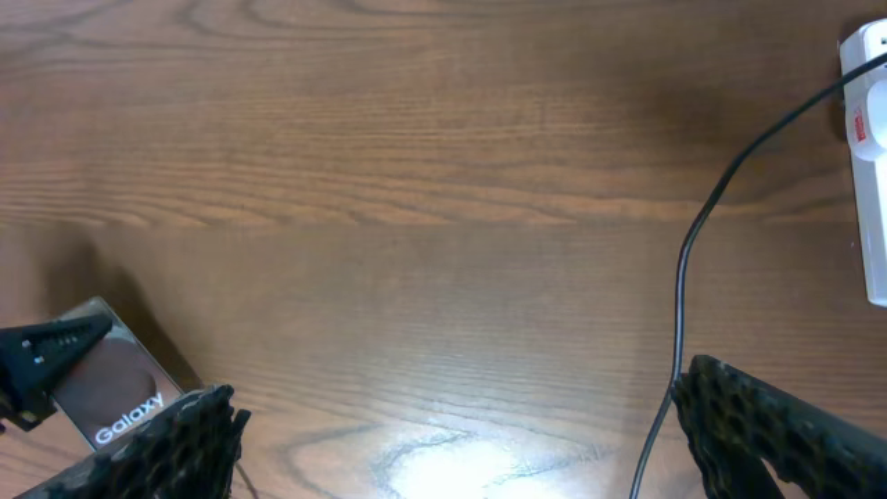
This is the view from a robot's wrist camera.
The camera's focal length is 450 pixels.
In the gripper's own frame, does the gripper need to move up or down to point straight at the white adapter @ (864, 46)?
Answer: Up
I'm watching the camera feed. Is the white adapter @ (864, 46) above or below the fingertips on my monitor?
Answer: Above
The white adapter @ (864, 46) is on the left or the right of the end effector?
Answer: Right
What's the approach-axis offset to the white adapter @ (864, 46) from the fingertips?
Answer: 28.1 centimetres
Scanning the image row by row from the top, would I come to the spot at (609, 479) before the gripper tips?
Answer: No
